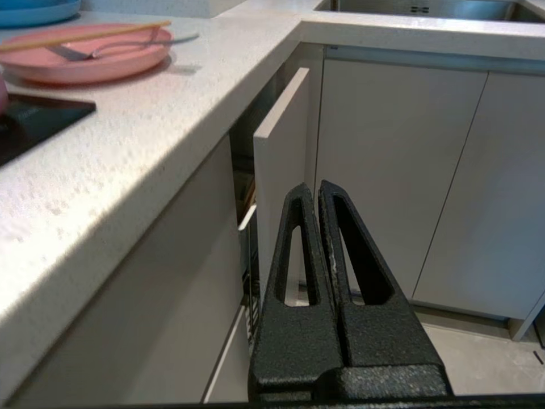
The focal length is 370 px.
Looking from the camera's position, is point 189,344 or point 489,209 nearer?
point 189,344

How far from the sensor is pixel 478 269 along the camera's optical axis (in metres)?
0.97

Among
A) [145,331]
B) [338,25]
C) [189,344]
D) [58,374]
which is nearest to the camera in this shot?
[58,374]

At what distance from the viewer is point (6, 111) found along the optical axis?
0.33 m

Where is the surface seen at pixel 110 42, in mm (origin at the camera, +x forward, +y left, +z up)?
(498, 216, 215)

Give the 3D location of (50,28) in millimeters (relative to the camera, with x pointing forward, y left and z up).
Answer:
(650, 384, 306)

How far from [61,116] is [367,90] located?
619 millimetres

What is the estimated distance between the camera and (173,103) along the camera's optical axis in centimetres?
36.9

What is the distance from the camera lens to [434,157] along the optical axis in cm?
82.8

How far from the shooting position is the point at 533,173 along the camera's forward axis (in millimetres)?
782

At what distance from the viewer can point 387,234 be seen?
99.4 centimetres

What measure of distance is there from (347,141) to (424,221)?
0.977ft

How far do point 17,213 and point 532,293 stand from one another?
1.16m

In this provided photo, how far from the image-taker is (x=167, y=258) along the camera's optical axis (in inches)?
14.68

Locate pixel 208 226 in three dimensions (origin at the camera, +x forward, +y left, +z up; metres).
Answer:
(0.466, 0.081, -0.028)

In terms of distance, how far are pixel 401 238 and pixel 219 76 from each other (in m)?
0.73

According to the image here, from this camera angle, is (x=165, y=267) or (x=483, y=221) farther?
(x=483, y=221)

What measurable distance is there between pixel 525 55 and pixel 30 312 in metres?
0.80

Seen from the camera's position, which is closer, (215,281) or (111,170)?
(111,170)

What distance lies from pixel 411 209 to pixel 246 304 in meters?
0.49

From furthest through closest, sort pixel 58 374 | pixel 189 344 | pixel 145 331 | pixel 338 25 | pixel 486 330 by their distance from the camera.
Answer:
pixel 486 330
pixel 338 25
pixel 189 344
pixel 145 331
pixel 58 374

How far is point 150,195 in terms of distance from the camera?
27.5 cm

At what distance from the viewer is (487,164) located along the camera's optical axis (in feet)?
2.62
